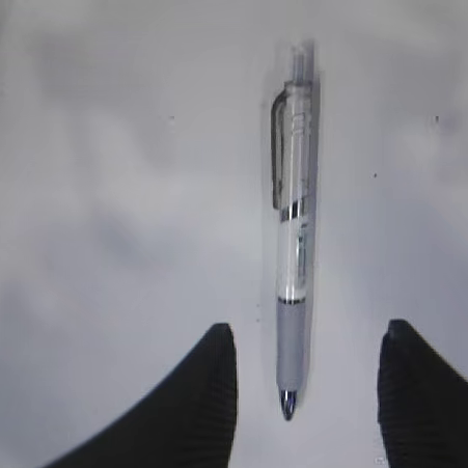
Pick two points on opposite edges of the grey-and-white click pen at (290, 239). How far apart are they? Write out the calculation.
True span ≈ 15.5 cm
Endpoints: (285, 417), (297, 45)
Span in the image = √((297 - 285)² + (417 - 45)²) = 372 px
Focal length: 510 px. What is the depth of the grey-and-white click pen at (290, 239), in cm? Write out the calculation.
Depth = focal length · true span / span in the image = 510 · 15.5 / 372 = 21.2 cm
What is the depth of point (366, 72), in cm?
19.1
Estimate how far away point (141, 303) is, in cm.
22.9
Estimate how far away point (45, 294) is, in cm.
23.7
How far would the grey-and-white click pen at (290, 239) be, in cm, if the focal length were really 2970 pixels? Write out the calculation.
Depth = focal length · true span / span in the image = 2970 · 15.5 / 372 = 123.8 cm
